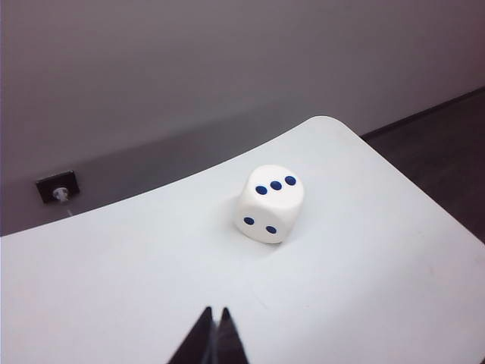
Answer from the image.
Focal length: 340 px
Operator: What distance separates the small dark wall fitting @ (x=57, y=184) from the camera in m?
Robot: 0.856 meters.
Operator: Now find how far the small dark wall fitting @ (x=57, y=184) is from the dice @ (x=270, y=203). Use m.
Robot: 0.654 meters.
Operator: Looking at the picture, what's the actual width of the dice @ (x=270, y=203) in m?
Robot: 0.080 meters.
